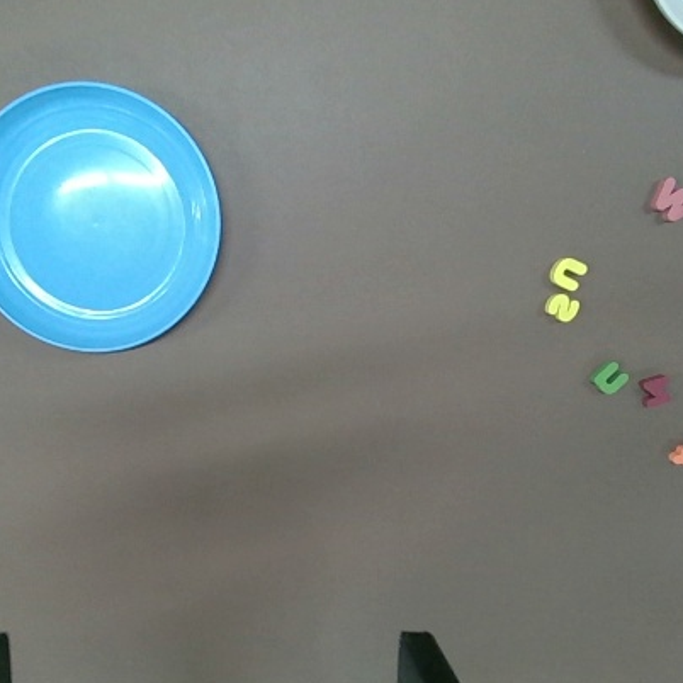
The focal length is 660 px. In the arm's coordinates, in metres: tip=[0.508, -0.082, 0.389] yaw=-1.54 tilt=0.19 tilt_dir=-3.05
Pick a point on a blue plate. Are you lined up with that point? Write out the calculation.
Blue plate: pixel (89, 216)
Spot straight below the gripper: (228, 341)
Gap right in the image ≈ -0.104 m
Gap up in the image ≈ 0.102 m
Image right, in the arm's axes = (cos(yaw), sin(yaw)) = (cos(-1.54), sin(-1.54)) = (0.031, -1.000)
Image up, in the arm's axes = (-sin(yaw), cos(yaw)) = (1.000, 0.031)
Move = gap right × image right + gap up × image up = -0.104 × (0.031, -1.000) + 0.102 × (1.000, 0.031) = (0.099, 0.107) m
New position = tip + move = (0.508, -0.082) + (0.099, 0.107) = (0.607, 0.025) m
Distance to move = √(0.099² + 0.107²) = 0.146 m
Lined up (within 0.02 m)? 0.146 ≥ 0.02, so no
